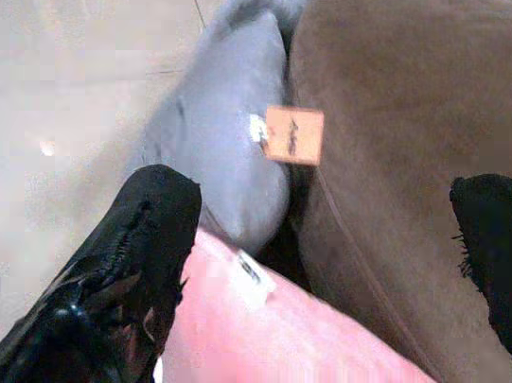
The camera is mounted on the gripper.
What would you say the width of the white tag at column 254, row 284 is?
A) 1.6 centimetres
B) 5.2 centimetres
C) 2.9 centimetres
C)
